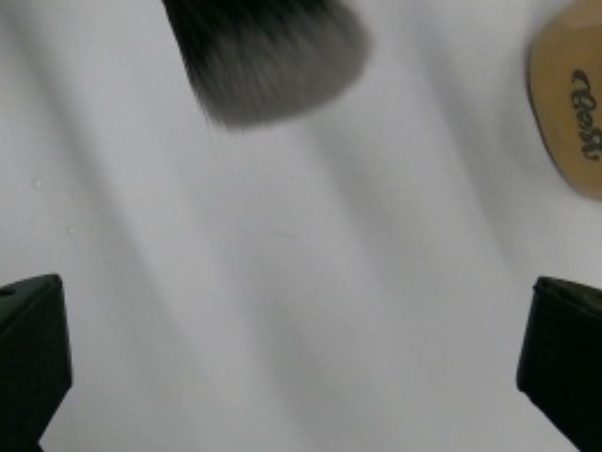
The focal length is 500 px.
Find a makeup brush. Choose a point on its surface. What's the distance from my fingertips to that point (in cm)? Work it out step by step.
Where the fingertips would meet: at (287, 305), depth ≈ 11.2 cm
Makeup brush: at (250, 93), depth ≈ 19.7 cm
Forward = object depth - fingertip depth = 19.7 - 11.2 = 8.5 cm
Right of the fingertips ≈ -0.8 cm
Down from the fingertips ≈ -7.8 cm
Total distance = √(forward² + right² + down²) = √(8.5² + (-0.8)² + (-7.8)²) = 11.6 cm
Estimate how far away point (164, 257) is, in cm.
20.5
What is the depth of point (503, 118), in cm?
20.4
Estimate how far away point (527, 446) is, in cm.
22.7
